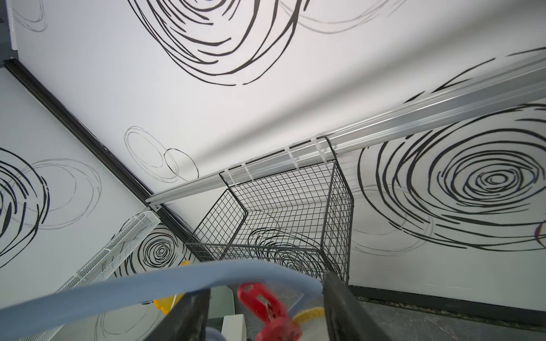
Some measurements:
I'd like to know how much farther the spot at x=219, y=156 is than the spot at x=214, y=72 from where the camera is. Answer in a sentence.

The front-to-back separation from the spot at x=214, y=72 back to the spot at x=219, y=156 is 0.132 meters.

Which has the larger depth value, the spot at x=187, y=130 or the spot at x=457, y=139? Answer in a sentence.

Of the spot at x=187, y=130 and the spot at x=457, y=139, the more distant from the viewpoint is the spot at x=187, y=130.

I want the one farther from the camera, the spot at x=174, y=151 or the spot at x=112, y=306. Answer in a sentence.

Between the spot at x=174, y=151 and the spot at x=112, y=306, the object deeper in the scene is the spot at x=174, y=151.

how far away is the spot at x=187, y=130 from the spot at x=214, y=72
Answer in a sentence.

As the crow flies, the spot at x=214, y=72 to the spot at x=187, y=130 is 0.168 meters.

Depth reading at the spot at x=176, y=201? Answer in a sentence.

The depth at the spot at x=176, y=201 is 0.706 meters.

